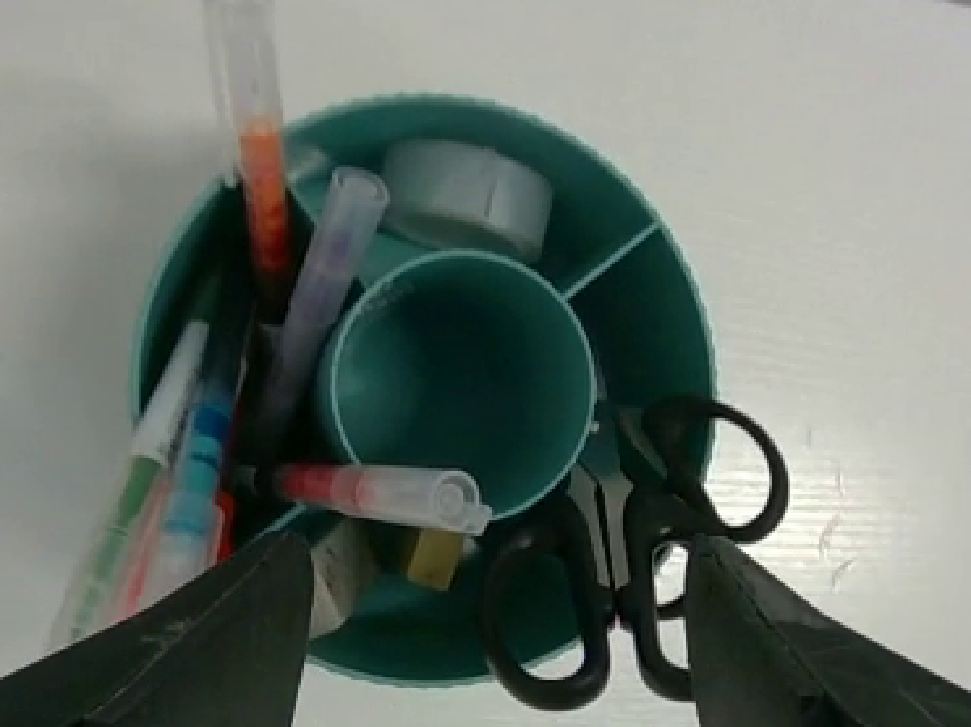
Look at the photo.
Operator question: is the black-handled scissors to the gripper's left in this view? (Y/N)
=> N
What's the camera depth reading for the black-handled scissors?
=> about 256 mm
